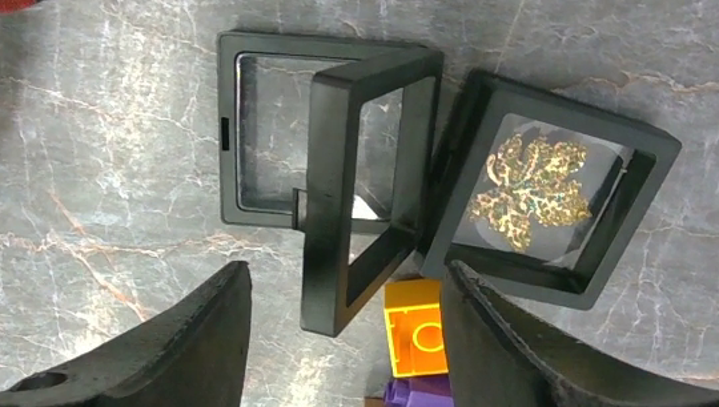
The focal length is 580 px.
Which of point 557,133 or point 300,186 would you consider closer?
point 557,133

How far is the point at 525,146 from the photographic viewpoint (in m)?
0.195

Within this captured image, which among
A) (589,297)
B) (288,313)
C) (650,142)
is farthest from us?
(288,313)

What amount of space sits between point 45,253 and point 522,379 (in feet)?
0.704

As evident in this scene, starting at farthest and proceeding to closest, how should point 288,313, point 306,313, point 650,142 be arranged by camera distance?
1. point 288,313
2. point 650,142
3. point 306,313

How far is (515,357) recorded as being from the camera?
0.086m

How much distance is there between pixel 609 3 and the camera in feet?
0.621

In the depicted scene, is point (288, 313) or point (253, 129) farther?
point (288, 313)

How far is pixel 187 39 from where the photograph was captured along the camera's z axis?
197mm

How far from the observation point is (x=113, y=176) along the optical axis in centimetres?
21.8

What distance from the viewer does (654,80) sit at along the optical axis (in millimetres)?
199

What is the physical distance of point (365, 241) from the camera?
0.739 feet

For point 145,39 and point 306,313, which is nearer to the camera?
point 306,313

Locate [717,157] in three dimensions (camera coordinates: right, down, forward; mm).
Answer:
(129, -17, 209)

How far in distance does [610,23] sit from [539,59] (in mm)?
25

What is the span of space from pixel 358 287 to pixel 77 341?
0.499 feet

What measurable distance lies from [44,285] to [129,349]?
7.06 inches

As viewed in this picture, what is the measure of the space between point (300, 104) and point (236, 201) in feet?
0.141

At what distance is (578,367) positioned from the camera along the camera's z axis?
80 mm

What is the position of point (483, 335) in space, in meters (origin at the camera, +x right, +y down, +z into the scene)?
(0.022, 0.023, 0.101)

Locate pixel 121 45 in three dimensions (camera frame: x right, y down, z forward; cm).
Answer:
(-8.3, -5.5, 19.9)

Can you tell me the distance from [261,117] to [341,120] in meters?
0.085

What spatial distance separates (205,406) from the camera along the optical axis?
101 millimetres
